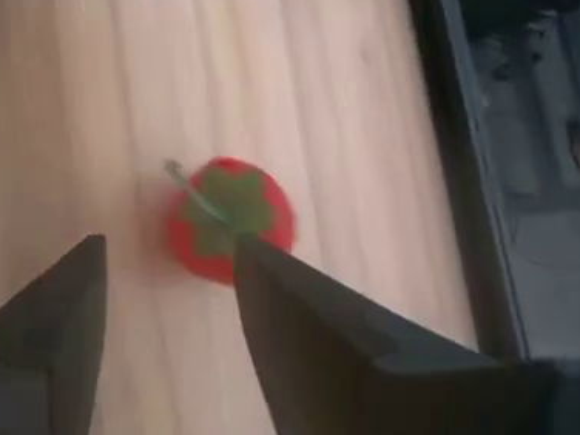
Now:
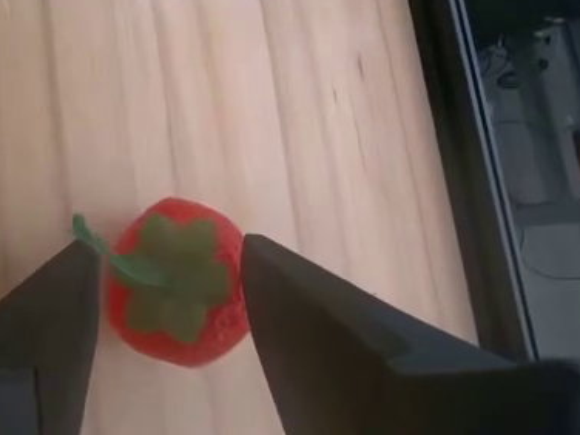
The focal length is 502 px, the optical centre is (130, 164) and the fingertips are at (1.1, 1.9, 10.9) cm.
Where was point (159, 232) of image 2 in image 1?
[217, 180]
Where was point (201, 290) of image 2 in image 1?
[252, 227]
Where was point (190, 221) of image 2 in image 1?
[242, 173]
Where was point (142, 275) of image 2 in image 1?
[210, 209]
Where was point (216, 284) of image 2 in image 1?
[265, 223]
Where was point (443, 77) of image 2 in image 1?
[439, 72]
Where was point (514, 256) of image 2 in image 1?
[504, 250]
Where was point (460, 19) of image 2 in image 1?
[453, 15]
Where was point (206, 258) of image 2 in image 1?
[256, 200]
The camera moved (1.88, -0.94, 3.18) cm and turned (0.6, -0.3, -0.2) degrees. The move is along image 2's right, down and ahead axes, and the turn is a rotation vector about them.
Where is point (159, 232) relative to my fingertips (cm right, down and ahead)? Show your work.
In image 1: (217, 180)
Lens distortion: small
With the camera's turn undone = (217, 180) rotated by (-0.6, 0.3, 0.2) degrees = (220, 186)
Disparity in x = 220 - 159 = 61 px
Pixels from centre = 220 - 130 = 90 px
Depth = (focal length · move right - pixels from centre · move ahead) / disparity = (502 · 1.88 - 90 · 3.18) / 61 = (943.76 - 286.2) / 61 = 657.56 / 61 = 10.8 cm
Right of the camera = (x - centre x) · depth / focal length = (159 - 130) · 10.8 / 502 = 0.6 cm
Down from the camera = (y - centre y) · depth / focal length = (232 - 164) · 10.8 / 502 = 1.5 cm
From the fingertips = (right, down, depth) - fingertips = (0.6, 1.5, 10.8) - (1.1, 1.9, 10.9) = (-0.5, -0.4, -0.1) cm
Between the fingers? yes
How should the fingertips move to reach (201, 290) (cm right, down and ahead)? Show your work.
In image 1: (252, 227)
Lens distortion: small
With the camera's turn undone = (252, 227) rotated by (-0.6, 0.3, 0.2) degrees = (255, 233)
Disparity in y = 233 - 290 = -57 px
Pixels from centre = 233 - 164 = 69 px
Depth = (focal length · move down - pixels from centre · move ahead) / disparity = (502 · (-0.94) - 69 · 3.18) / (-57) = (-471.88 - 219.42) / (-57) = -691.3 / (-57) = 12.1 cm
Right of the camera = (x - centre x) · depth / focal length = (201 - 130) · 12.1 / 502 = 1.7 cm
Down from the camera = (y - centre y) · depth / focal length = (290 - 164) · 12.1 / 502 = 3.0 cm
From the fingertips = (right, down, depth) - fingertips = (1.7, 3.0, 12.1) - (1.1, 1.9, 10.9) = (0.6, 1.1, 1.2) cm
Between the fingers? maybe
